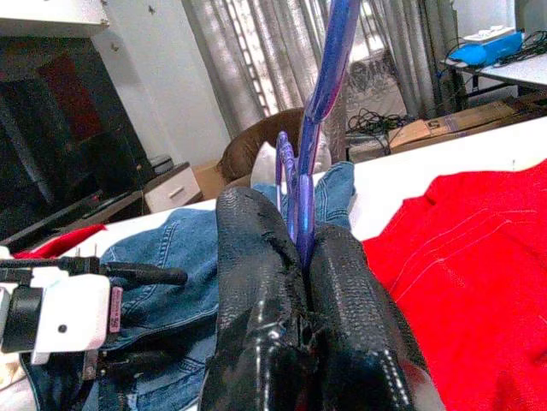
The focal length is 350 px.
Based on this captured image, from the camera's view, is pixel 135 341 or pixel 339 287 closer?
pixel 339 287

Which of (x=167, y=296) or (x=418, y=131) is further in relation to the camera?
(x=418, y=131)

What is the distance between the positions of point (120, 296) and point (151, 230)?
0.594 ft

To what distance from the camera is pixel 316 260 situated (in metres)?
0.08

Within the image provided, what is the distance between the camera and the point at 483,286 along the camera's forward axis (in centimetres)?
19.4

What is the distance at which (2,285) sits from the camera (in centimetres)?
24.8

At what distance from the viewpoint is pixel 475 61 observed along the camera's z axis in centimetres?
133.2

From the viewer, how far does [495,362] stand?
0.536 feet

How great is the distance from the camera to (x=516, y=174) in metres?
0.33

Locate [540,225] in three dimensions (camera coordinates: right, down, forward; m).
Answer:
(0.158, 0.014, 0.201)

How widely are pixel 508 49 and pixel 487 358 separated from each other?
152.1cm

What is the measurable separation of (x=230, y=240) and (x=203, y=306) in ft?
0.95

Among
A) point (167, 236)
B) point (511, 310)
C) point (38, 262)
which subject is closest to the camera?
point (511, 310)

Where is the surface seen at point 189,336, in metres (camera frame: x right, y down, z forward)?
(-0.079, 0.128, 0.322)

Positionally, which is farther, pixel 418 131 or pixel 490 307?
pixel 418 131

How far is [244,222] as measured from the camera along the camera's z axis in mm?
78

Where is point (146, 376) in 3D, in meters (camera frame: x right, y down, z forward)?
(-0.112, 0.155, 0.303)

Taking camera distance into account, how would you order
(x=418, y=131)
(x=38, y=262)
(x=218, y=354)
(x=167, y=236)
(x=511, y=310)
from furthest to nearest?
(x=418, y=131), (x=167, y=236), (x=38, y=262), (x=511, y=310), (x=218, y=354)

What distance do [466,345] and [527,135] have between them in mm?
500

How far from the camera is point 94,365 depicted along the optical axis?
27.5 cm

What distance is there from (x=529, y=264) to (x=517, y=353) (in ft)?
0.18

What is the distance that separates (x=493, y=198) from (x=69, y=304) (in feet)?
0.97

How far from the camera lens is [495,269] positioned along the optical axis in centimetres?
19.8
